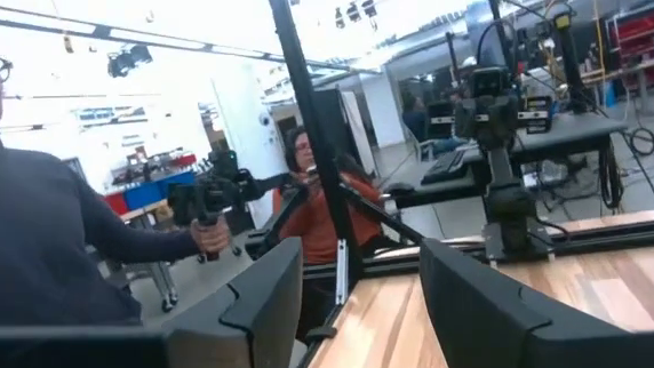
- how far is it the spot at <4, 34> to the spot at <127, 102>
I need it in m. Leave out the unit.
= 1.10
- Is the spot at <189, 279> further back in the scene than the spot at <646, 31>?
= No
- Compute the depth of the spot at <127, 102> in camera coordinates. I need it in m. Leave out the unit.
= 4.08
- From where this photo was taken, how far away is the spot at <102, 118>? I need it in m. Leave out the unit.
= 3.94
- In three-dimensional space, how far apart are the spot at <646, 31> and the spot at <189, 279>? I need it in m. Leave out the unit.
= 5.99
